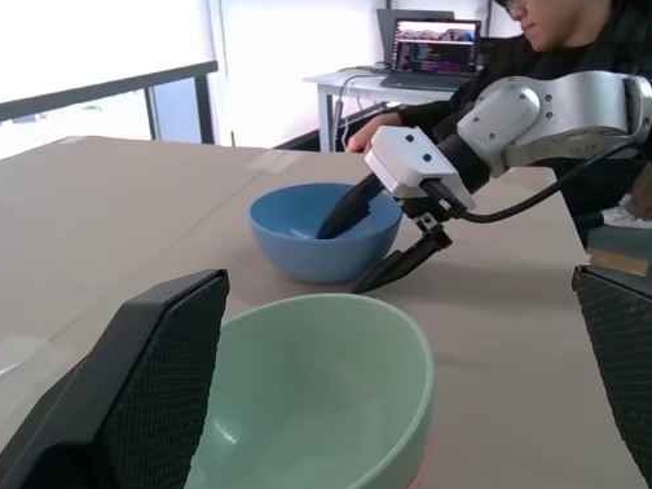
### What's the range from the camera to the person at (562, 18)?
0.864 m

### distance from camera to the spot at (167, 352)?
0.074 m

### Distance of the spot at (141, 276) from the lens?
0.448 m

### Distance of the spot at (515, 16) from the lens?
0.888 m

